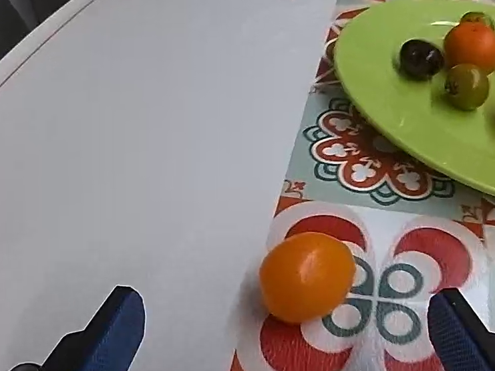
Question: To move the green fruit @ <466, 81> to the centre of the picture, should it be slid right or left?
Answer: left

Question: To grab the small glossy orange citrus fruit @ <307, 275> from the side while staying clear of the dark fruit @ <418, 57>, approach from its right or left side, camera's view?
Answer: left

Question: A list of the two items meant to run from left to right was accidentally written right to left. Which item heads that mistaken list, the green fruit @ <466, 81> or the small glossy orange citrus fruit @ <307, 275>?
Answer: the green fruit

Question: What sign is the round lime-green plate @ <474, 148>'s horizontal offset from centre if leftward counts as positive, negative or positive?
Answer: negative

Question: Suppose someone insists the dark fruit @ <418, 57> is not farther from the camera than the small glossy orange citrus fruit @ <307, 275>. Are they right or wrong?
Answer: wrong

